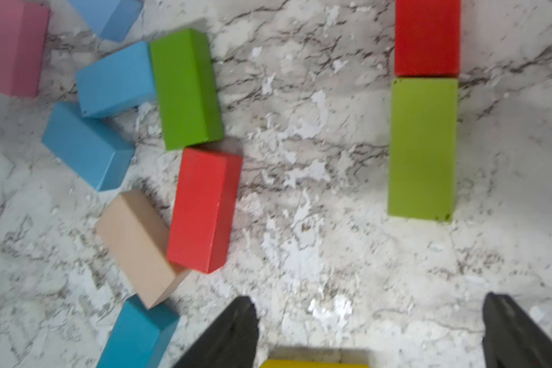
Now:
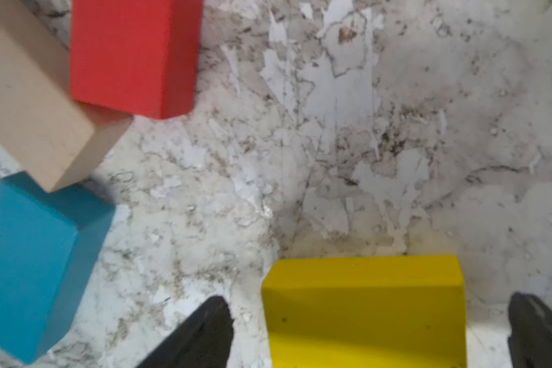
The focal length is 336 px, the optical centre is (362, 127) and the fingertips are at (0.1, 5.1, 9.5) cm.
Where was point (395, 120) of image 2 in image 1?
[331, 277]
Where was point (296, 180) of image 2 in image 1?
[278, 308]
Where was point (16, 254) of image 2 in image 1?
[125, 344]
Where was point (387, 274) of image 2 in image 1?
out of view
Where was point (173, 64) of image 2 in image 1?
[217, 235]
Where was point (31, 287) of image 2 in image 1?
[129, 365]
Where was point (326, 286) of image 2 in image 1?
out of view
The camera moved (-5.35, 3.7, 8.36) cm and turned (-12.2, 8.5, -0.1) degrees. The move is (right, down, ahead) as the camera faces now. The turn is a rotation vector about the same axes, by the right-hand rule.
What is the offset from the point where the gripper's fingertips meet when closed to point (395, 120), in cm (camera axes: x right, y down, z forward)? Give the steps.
Same point in image 1: (331, 277)
Lens distortion: small
With the camera's turn undone = (331, 277) rotated by (12.2, -8.5, 0.1) degrees = (283, 200)
Disparity in x = 283 - 395 = -112 px
Pixels from centre = 283 - 362 = -79 px
Depth = (focal length * move right - pixels from centre * move ahead) / disparity = (336 * (-5.35) - (-79) * 8.36) / (-112) = (-1797.6 - (-660.44)) / (-112) = -1137.16 / (-112) = 10.2 cm
Right of the camera = (x - centre x) * depth / focal length = (395 - 362) * 10.2 / 336 = 1.0 cm
Down from the camera = (y - centre y) * depth / focal length = (120 - 127) * 10.2 / 336 = -0.2 cm
Offset = (right, down, depth) - fingertips = (1.0, -0.2, 10.2) - (0.1, 5.1, 9.5) = (0.9, -5.3, 0.7) cm
Between the fingers? no
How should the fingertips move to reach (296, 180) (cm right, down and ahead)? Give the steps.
Same point in image 1: (278, 308)
Lens distortion: small
With the camera's turn undone = (278, 308) rotated by (12.2, -8.5, 0.1) degrees = (232, 230)
Disparity in x = 232 - 296 = -64 px
Pixels from centre = 232 - 362 = -130 px
Depth = (focal length * move right - pixels from centre * move ahead) / disparity = (336 * (-5.35) - (-130) * 8.36) / (-64) = (-1797.6 - (-1086.8)) / (-64) = -710.8 / (-64) = 11.1 cm
Right of the camera ≈ -2.2 cm
Down from the camera ≈ 1.6 cm
Offset = (right, down, depth) - fingertips = (-2.2, 1.6, 11.1) - (0.1, 5.1, 9.5) = (-2.3, -3.5, 1.6) cm
Between the fingers? no
